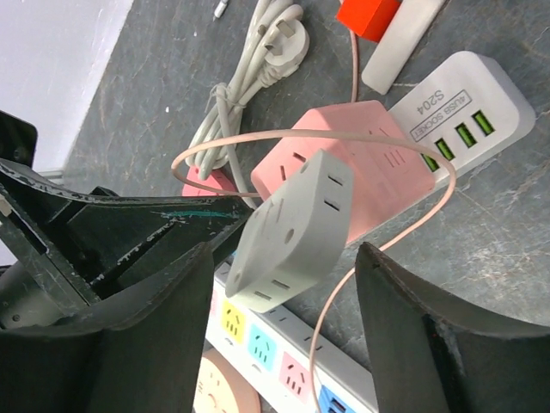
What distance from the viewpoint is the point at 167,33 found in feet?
1.38

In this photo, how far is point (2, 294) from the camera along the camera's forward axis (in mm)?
198

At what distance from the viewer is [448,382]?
6.4 centimetres

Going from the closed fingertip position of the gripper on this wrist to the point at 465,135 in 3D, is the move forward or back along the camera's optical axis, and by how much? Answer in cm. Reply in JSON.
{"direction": "forward", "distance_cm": 2.9}

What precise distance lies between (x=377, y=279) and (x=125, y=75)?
50.1 cm

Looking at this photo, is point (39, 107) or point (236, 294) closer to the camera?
point (236, 294)

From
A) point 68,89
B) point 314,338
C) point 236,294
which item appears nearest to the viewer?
point 236,294

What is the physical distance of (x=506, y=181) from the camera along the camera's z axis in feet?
0.64

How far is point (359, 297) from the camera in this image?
0.467 feet

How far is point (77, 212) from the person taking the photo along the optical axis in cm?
18.6

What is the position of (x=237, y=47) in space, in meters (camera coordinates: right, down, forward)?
(-0.033, -0.143, 0.336)

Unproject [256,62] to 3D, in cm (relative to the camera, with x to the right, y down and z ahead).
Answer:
(-1.3, -10.4, 27.0)

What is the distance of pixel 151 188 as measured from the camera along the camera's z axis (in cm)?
50.2

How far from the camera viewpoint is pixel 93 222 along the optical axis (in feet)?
0.61

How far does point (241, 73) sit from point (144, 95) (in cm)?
23.8

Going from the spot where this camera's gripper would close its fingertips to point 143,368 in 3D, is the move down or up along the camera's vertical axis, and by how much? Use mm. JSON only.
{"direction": "down", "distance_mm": 17}

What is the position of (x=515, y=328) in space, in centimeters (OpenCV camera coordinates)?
(4.3, 2.2, 6.5)

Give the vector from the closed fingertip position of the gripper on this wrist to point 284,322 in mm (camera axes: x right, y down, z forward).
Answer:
(5, 82, 167)

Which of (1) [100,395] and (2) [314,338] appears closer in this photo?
(1) [100,395]

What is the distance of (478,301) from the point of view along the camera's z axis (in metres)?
0.21

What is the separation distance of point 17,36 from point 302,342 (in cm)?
52.4

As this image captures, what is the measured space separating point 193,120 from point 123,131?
18.9cm

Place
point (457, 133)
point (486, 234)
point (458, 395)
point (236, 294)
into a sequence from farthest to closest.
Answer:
point (486, 234), point (457, 133), point (236, 294), point (458, 395)

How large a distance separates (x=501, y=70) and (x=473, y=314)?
15.6 cm

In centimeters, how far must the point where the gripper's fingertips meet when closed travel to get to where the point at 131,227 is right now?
8.4

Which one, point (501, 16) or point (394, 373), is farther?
point (501, 16)

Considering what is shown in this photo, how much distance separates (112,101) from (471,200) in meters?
0.52
